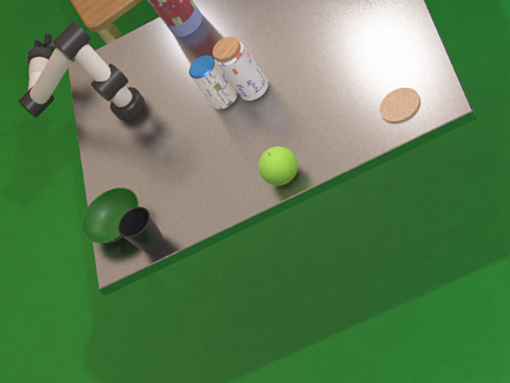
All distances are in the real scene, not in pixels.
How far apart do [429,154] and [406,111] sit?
0.837 metres

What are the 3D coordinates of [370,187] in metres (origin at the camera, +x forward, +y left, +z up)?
(3.695, -0.313, 0.010)

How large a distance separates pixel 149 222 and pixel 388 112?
1.832ft

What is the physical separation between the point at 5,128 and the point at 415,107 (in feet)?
6.837

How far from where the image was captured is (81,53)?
10.215ft

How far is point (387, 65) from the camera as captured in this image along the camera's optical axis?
2.956 metres

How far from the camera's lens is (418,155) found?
368.3 cm

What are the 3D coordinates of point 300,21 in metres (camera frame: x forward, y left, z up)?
(3.166, -0.105, 0.395)

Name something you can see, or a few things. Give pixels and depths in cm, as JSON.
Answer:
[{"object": "can", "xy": [213, 82], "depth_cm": 304.2}, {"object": "jar", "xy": [240, 68], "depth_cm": 299.9}]

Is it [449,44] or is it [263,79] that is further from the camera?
[449,44]

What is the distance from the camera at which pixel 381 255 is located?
139.54 inches

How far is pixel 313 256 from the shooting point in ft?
11.959

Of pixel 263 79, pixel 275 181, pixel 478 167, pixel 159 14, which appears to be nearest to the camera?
pixel 275 181

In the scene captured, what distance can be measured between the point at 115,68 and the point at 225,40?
309 mm

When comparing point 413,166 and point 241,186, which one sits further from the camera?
point 413,166

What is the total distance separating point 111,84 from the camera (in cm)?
316.0

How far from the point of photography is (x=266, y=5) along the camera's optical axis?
3254 mm

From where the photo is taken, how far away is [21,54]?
187.68 inches
